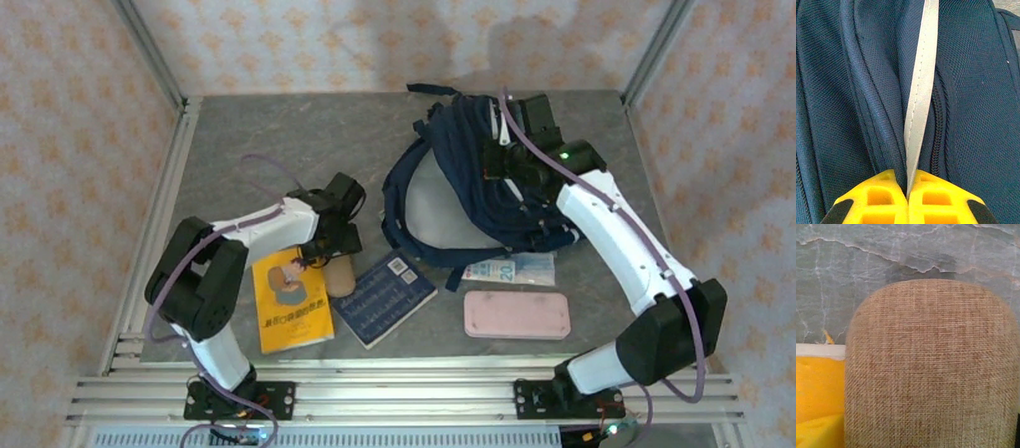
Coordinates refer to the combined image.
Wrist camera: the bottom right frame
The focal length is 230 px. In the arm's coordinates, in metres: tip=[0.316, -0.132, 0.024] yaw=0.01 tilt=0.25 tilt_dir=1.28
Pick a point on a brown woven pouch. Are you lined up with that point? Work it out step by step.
Brown woven pouch: at (933, 380)
Going straight down, the gripper lands at: (927, 418)
Error right in the picture ≈ 0.001 m
Error up in the picture ≈ 0.024 m
Picture right, in the arm's axes = (cos(yaw), sin(yaw)) = (cos(0.01), sin(0.01)) = (1.000, 0.010)
Picture up, in the arm's axes = (-sin(yaw), cos(yaw)) = (-0.010, 1.000)
Move = error right · picture right + error up · picture up = 0.001 · (1.000, 0.010) + 0.024 · (-0.010, 1.000) = (0.001, 0.024) m
Goal = tip + move = (0.316, -0.132) + (0.001, 0.024) = (0.317, -0.108) m
Distance to move = √(0.001² + 0.024²) = 0.024 m
Lined up (within 0.02 m)? 0.024 ≥ 0.02, so no
